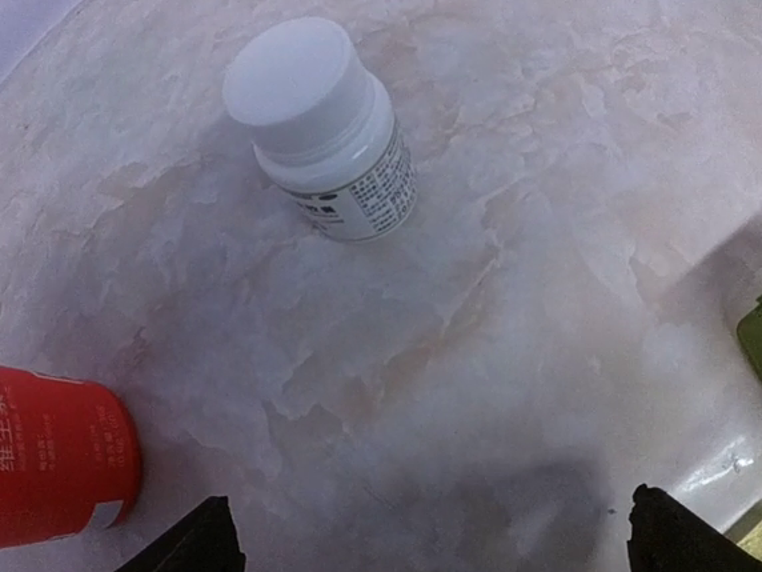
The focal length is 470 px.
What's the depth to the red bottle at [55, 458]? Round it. 0.09 meters.
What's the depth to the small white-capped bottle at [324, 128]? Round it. 0.09 meters.
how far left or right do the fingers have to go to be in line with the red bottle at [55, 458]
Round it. 0.10 meters to the left.
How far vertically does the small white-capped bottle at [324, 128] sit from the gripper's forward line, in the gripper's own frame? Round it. 0.08 meters up.
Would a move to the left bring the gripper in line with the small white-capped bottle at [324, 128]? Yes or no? Yes.
